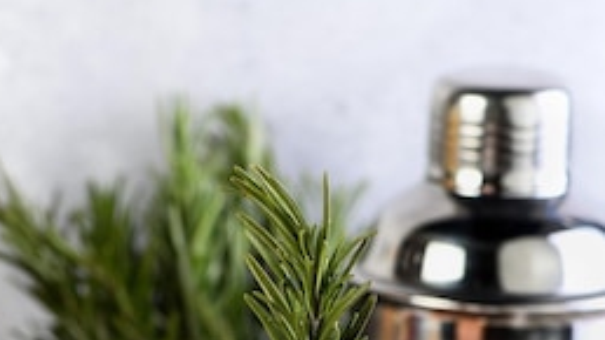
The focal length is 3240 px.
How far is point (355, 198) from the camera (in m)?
1.098
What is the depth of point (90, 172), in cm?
111.5
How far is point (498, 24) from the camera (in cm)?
110.4
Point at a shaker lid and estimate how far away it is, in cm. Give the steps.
Pixel: (500, 134)
Endpoints: (432, 127), (568, 141)
Span in pixels = √((568 − 432)² + (141 − 127)²) = 137 px
Actual span ≈ 4.0 cm
Depth = focal length × actual span ÷ span in pixels = 3240 × 4.0 ÷ 137 = 94.6 cm
